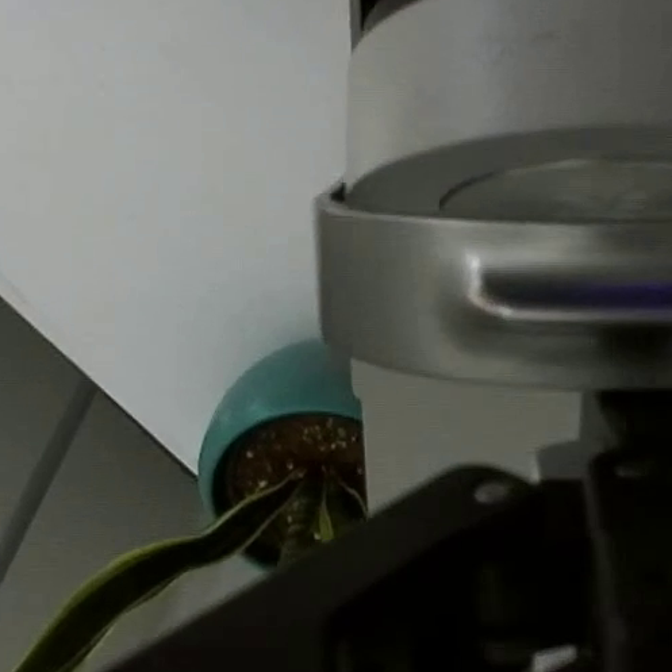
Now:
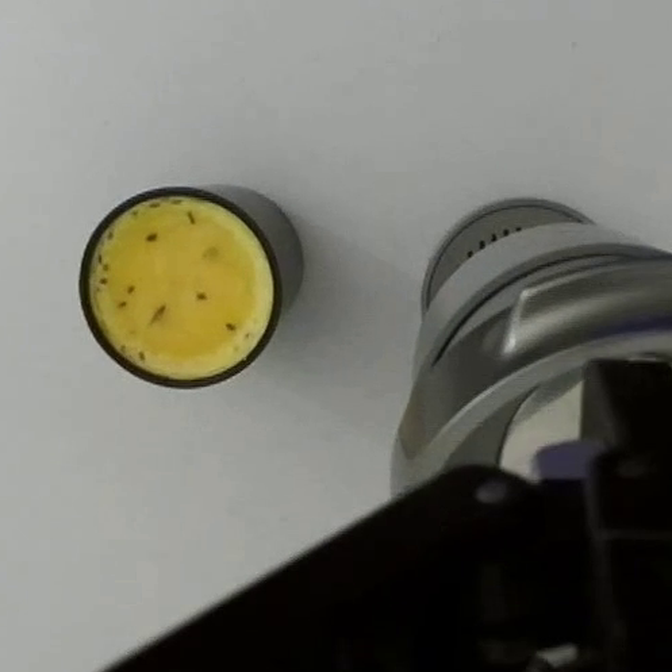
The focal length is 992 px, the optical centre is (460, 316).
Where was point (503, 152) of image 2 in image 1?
out of view
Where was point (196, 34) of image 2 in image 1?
out of view
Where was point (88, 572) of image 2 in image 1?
[23, 96]
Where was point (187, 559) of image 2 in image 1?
[127, 93]
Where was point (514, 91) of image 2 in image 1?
out of view
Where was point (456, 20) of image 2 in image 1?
out of view
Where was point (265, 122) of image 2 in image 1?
out of view
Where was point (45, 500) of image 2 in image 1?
out of view
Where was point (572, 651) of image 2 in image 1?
on the gripper
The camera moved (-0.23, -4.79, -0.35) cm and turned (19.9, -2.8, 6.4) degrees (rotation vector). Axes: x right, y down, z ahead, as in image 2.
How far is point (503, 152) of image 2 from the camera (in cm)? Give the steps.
In image 1: out of view, so can't triangulate
Estimated depth ≈ 53.2 cm
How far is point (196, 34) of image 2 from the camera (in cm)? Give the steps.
In image 1: out of view, so can't triangulate
Estimated depth ≈ 52.1 cm
